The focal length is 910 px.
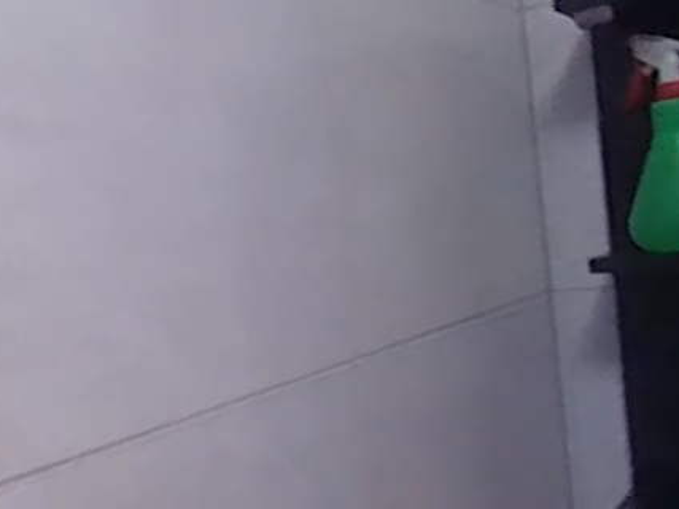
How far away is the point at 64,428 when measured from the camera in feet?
1.423

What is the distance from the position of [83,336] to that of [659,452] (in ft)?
2.215

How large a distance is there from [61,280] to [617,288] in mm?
569

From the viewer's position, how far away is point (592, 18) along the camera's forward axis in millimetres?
836

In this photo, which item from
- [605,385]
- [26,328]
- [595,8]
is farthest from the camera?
[605,385]

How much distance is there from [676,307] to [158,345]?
1.705ft

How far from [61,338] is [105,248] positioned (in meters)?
0.056

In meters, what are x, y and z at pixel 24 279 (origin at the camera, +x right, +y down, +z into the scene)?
(-0.147, 0.011, 0.424)

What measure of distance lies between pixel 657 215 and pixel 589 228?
0.126 metres

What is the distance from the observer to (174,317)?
50.8cm

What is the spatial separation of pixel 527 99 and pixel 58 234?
0.626 metres

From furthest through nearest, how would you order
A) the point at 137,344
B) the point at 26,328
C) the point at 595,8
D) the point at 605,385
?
the point at 605,385 → the point at 595,8 → the point at 137,344 → the point at 26,328

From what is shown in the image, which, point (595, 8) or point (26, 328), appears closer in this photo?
point (26, 328)

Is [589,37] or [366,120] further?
[366,120]

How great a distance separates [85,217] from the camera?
46.6 centimetres

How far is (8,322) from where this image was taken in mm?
411

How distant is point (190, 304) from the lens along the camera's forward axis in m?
0.521

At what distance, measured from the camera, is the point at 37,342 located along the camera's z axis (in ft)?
1.404

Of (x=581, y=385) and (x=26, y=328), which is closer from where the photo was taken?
(x=26, y=328)

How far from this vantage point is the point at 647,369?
0.887 m

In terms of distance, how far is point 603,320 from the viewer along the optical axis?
88.4 cm

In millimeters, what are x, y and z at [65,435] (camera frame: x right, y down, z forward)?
(-130, 86, 433)

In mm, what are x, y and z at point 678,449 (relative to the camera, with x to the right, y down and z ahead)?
(340, 196, 913)
